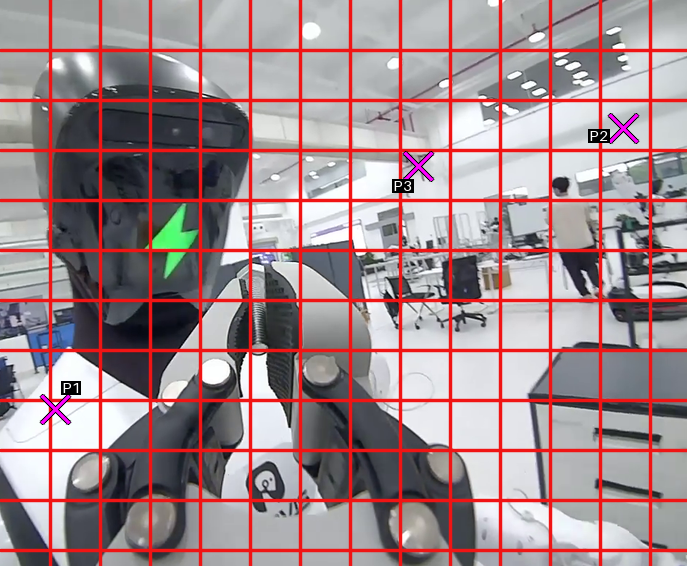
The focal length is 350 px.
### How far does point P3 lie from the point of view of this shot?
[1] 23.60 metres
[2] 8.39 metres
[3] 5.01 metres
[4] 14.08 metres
2

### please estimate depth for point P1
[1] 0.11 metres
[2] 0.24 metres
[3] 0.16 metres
2

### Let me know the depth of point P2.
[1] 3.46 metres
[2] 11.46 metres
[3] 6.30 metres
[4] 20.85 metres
3

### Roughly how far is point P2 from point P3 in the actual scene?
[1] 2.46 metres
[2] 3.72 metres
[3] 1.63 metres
2

